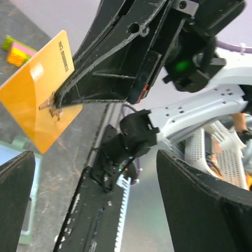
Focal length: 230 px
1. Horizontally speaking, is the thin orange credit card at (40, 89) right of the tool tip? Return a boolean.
False
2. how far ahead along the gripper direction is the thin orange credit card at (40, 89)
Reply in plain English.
Roughly 0.028 metres.
